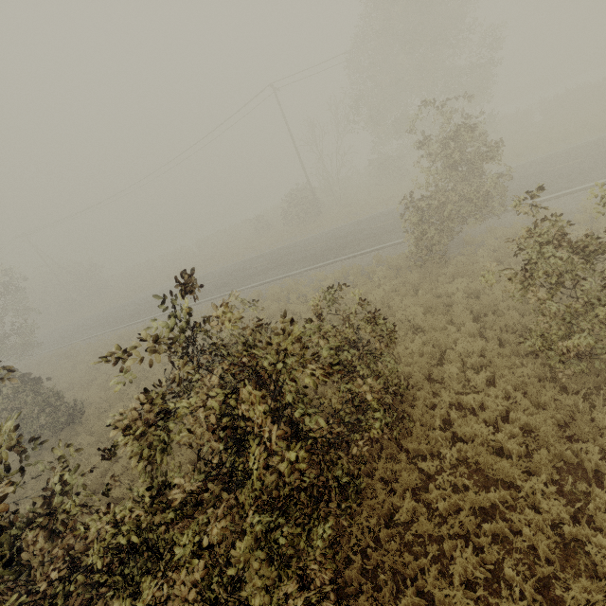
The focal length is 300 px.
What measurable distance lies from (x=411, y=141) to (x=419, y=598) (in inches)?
1260

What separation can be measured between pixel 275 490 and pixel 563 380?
20.5ft

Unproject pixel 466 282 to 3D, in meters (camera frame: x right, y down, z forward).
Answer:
(6.01, -0.75, 11.16)

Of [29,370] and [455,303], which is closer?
[455,303]

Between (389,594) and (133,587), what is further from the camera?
(389,594)

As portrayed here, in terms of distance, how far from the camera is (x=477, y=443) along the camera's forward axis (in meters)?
6.46

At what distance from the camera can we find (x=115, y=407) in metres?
14.1

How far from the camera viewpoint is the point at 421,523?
5.62 meters

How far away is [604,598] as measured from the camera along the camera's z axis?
403cm

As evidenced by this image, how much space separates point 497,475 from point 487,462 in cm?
33

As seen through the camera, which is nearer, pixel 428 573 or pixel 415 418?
pixel 428 573

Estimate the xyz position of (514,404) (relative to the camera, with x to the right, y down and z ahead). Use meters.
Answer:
(4.97, 2.39, 7.12)

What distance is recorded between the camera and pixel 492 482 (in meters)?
6.00

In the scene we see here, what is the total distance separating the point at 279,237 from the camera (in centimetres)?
3000

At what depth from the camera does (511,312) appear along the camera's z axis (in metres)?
8.83

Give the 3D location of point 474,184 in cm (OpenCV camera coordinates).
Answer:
(694, -480, 1224)

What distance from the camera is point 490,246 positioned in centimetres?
1253

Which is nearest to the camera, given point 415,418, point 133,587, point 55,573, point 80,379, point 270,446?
point 270,446

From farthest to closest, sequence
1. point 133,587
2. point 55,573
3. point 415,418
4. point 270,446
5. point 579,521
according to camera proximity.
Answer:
point 415,418
point 579,521
point 133,587
point 55,573
point 270,446

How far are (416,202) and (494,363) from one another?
23.6 ft
